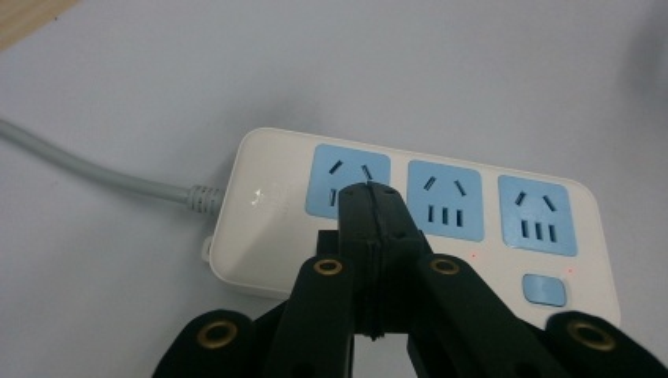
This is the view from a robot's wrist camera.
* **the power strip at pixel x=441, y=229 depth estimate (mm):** 144
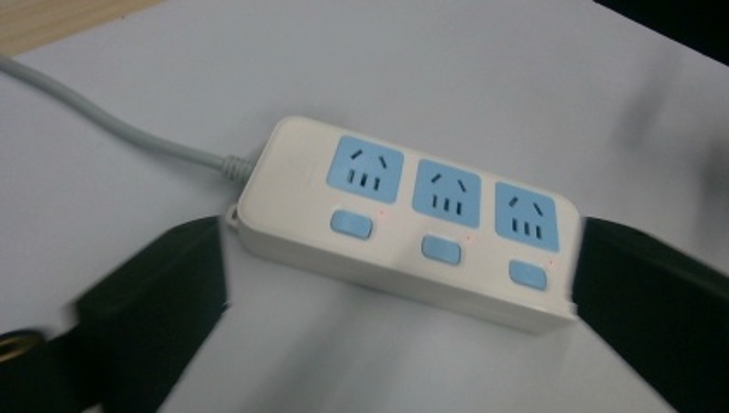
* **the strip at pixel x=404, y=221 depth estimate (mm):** 175
